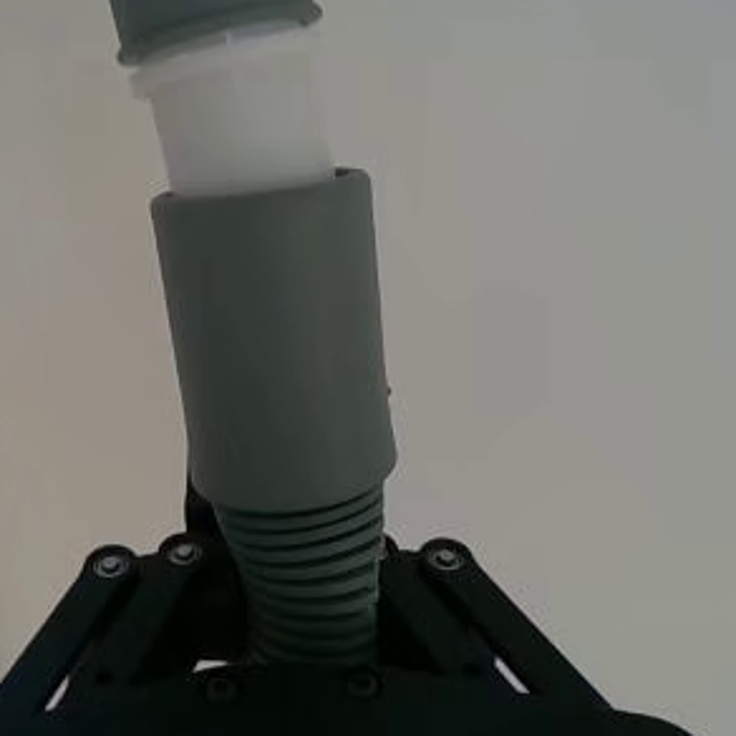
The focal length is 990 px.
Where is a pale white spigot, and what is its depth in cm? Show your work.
Location: (233, 114)
Endpoints: (220, 36), (241, 189)
Size in the image = √((241 - 220)² + (189 - 36)²) = 154 px
Physical size ≈ 2.0 cm
Depth = focal length · physical size / size in the image = 990 · 2.0 / 154 = 12.9 cm
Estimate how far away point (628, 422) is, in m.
0.338
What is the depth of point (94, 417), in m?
0.357
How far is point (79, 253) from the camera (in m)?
0.344
